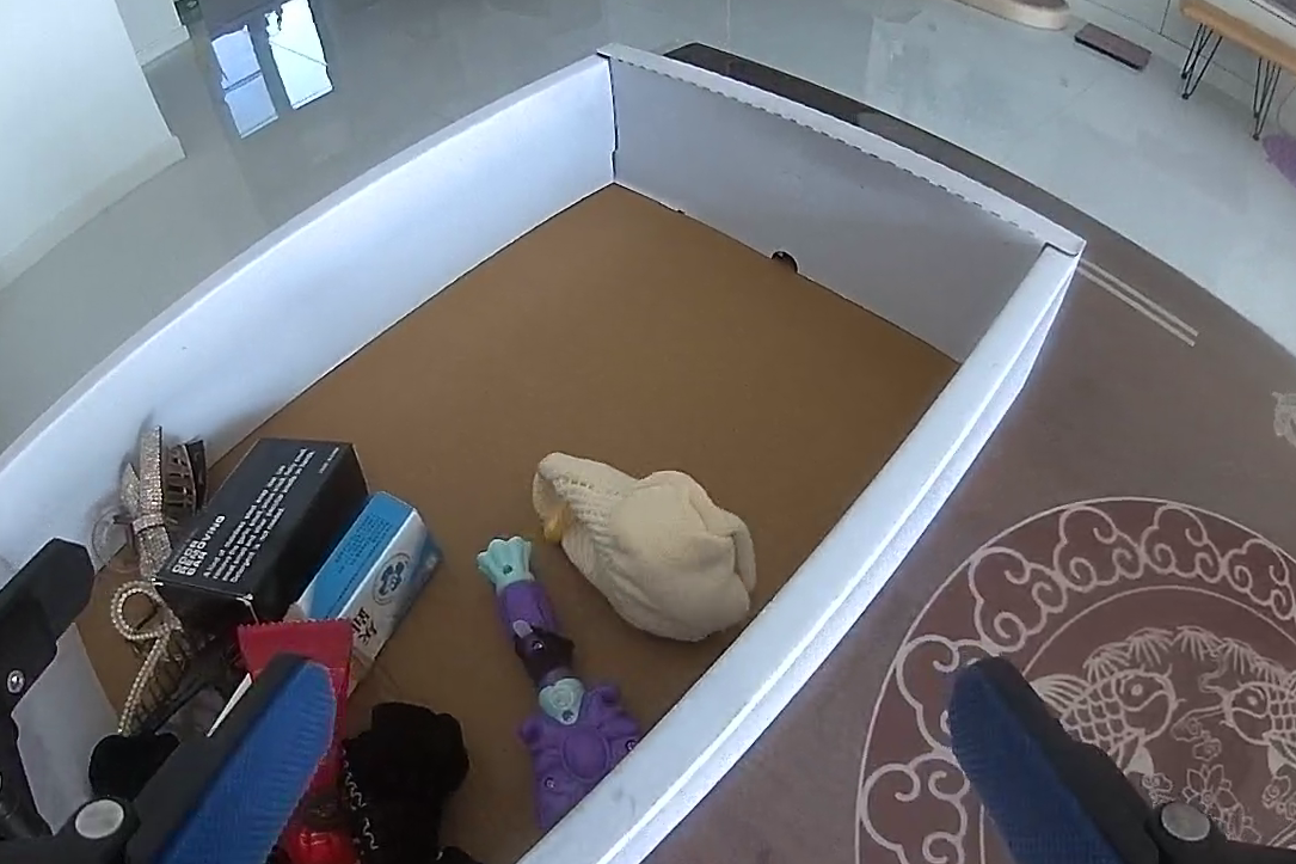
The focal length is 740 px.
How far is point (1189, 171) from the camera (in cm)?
143.1
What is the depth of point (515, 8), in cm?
216.0
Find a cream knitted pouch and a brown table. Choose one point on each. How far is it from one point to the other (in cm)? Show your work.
Cream knitted pouch: pixel (661, 544), depth ≈ 25.9 cm
Brown table: pixel (1162, 705), depth ≈ 25.7 cm
Offset in the image plane ≈ 24.6 cm
Depth offset = 25.9 − 25.7 = 0.2 cm
Total distance = √(offset in the image plane² + depth offset²) = √(24.6² + 0.2²) = 24.6 cm
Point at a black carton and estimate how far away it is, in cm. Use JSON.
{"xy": [278, 520], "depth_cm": 28.7}
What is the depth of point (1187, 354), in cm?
37.6
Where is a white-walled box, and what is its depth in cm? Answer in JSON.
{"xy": [923, 466], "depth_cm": 21.8}
